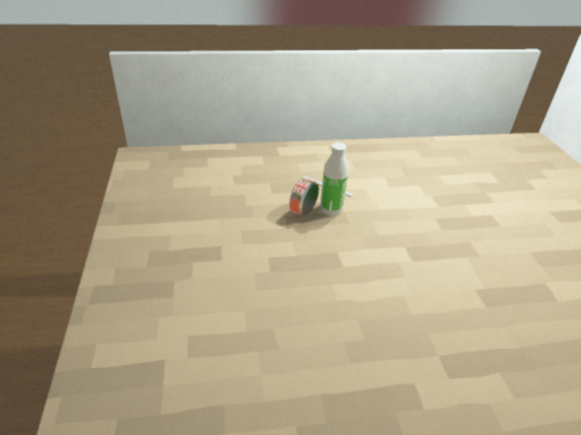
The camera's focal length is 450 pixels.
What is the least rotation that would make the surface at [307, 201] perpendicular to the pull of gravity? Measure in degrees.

About 89°

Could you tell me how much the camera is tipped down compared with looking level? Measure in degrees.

About 38°

